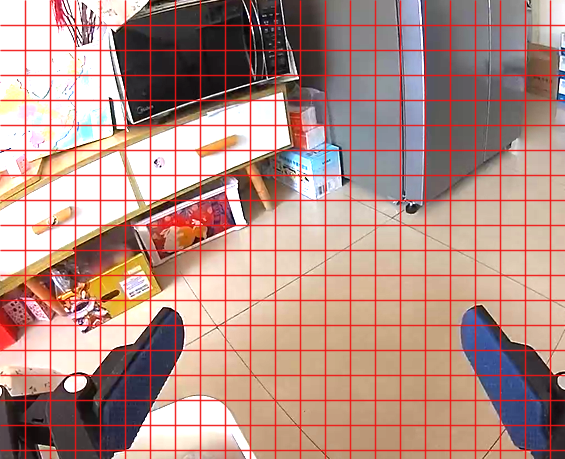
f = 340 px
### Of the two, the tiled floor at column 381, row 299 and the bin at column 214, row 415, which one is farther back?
the tiled floor

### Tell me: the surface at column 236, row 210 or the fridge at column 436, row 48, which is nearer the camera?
the fridge at column 436, row 48

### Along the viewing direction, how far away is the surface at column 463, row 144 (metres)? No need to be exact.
0.94 metres

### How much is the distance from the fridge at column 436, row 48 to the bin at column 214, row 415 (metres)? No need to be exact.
0.88 metres

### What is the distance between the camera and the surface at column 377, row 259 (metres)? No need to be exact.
0.86 metres

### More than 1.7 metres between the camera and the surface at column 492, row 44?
no

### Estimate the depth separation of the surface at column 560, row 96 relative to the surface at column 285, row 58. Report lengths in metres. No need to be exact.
0.92 metres

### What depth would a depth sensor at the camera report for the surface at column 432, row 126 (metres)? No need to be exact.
0.82 metres

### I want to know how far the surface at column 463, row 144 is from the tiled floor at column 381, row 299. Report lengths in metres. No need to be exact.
0.58 metres

